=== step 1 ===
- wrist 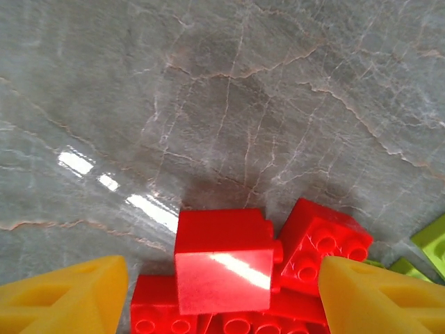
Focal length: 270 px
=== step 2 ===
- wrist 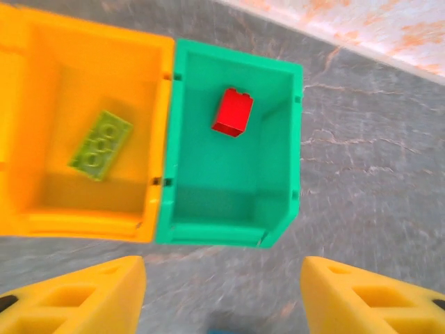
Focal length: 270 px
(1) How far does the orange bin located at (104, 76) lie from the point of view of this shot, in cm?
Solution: About 28.8 cm from the camera.
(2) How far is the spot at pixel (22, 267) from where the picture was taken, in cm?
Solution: That's 26.0 cm.
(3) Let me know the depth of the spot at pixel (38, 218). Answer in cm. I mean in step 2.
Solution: I'd say 22.8 cm.
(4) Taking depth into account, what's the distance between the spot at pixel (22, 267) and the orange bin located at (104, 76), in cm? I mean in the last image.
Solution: Around 20.5 cm.
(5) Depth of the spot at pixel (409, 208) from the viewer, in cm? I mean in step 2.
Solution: Roughly 36.8 cm.
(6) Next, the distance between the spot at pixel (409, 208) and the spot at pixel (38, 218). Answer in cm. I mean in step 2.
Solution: I get 43.3 cm.
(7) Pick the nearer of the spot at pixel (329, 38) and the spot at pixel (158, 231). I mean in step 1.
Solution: The spot at pixel (329, 38) is in front.
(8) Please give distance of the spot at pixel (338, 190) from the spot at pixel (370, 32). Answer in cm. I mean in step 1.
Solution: They're about 7.0 cm apart.
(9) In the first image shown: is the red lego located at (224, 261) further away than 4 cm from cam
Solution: Yes.
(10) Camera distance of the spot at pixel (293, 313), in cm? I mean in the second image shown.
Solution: That's 31.8 cm.
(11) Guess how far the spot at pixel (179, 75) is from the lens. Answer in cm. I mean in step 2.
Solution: 23.2 cm or so.
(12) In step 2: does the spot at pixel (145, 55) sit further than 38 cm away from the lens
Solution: No.
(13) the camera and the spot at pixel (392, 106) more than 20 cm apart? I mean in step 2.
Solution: Yes.
